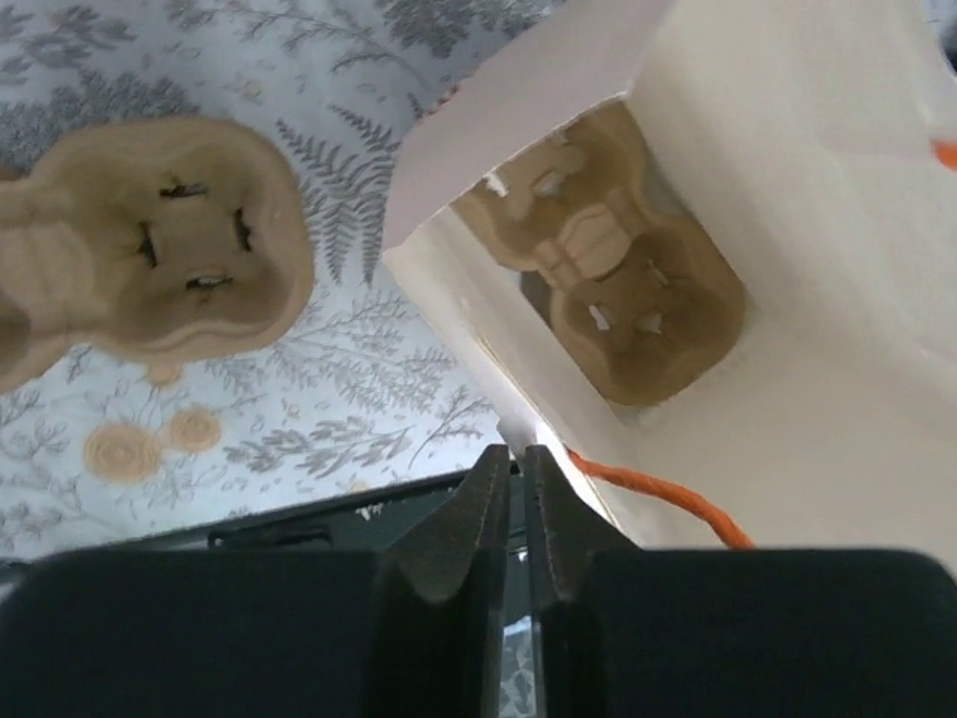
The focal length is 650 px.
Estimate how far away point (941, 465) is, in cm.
20.8
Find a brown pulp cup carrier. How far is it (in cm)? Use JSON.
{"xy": [132, 250], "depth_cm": 30.7}
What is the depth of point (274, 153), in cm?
29.0
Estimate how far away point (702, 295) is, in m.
0.33
